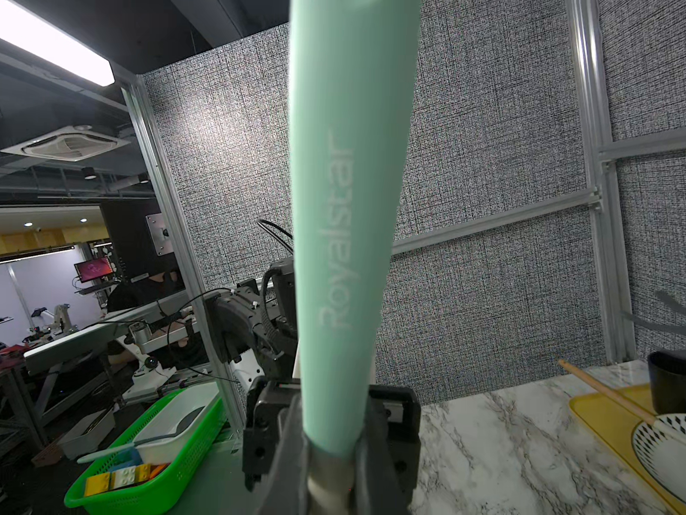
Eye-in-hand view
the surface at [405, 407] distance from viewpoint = 17 centimetres
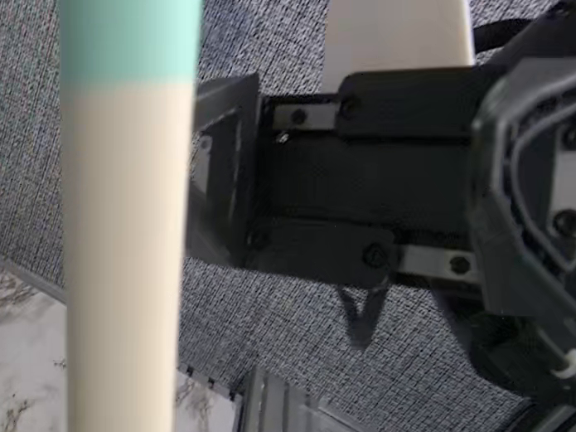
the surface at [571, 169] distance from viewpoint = 18 centimetres
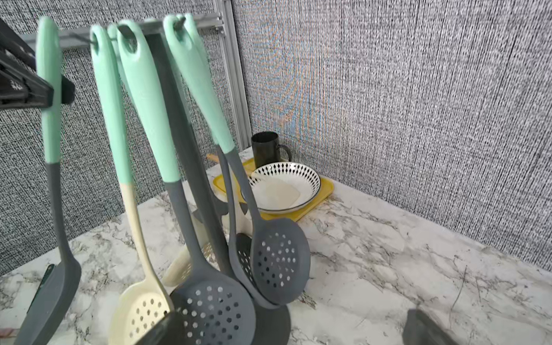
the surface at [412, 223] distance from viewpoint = 57 centimetres
